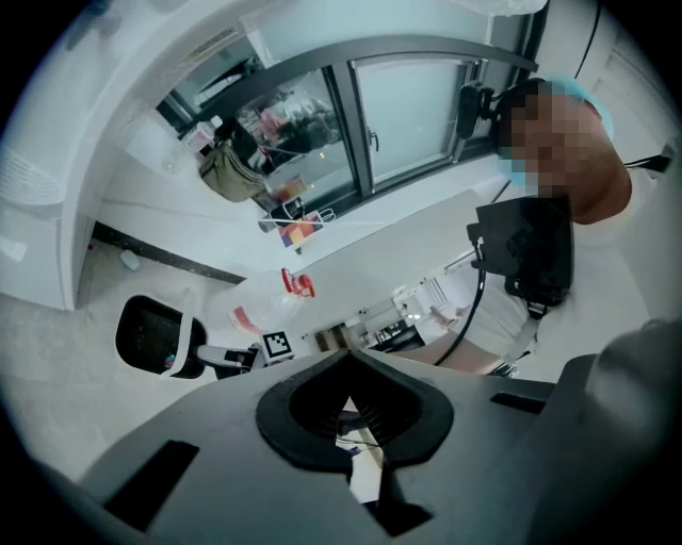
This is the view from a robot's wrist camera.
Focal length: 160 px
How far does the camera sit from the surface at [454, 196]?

1.029 m

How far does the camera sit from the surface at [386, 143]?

0.837 m

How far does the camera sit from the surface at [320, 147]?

0.855 m

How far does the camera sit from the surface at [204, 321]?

0.606 m

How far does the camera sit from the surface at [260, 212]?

0.849 m

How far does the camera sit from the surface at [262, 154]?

0.794 m

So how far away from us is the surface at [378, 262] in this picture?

1.031 m

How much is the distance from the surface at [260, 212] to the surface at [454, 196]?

1.366 m

